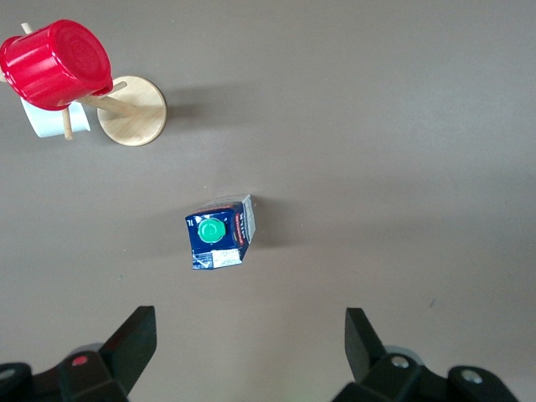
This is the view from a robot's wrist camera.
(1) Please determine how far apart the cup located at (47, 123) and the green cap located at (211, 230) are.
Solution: 27.0 cm
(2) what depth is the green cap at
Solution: 42.6 cm
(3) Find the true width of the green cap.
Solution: 3.6 cm
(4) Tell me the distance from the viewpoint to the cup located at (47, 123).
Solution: 43.9 cm
